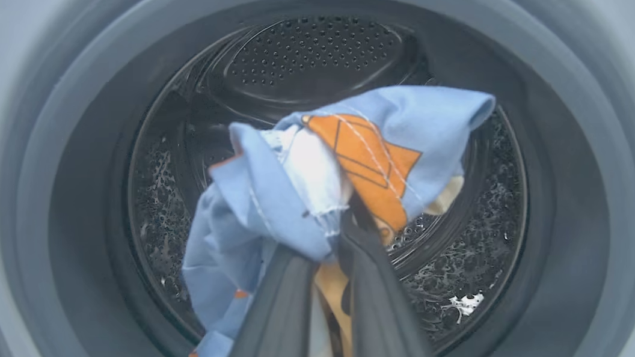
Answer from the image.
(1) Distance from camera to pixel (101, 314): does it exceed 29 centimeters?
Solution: No
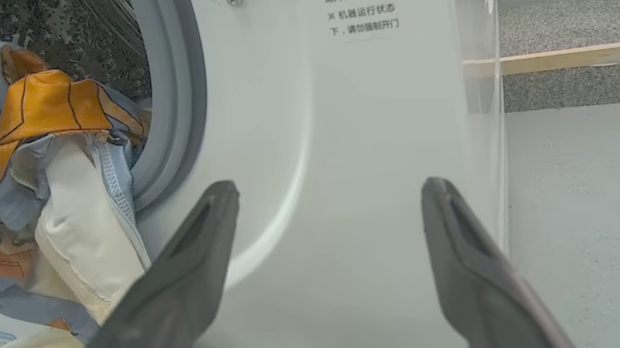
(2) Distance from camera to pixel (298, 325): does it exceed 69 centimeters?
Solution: No
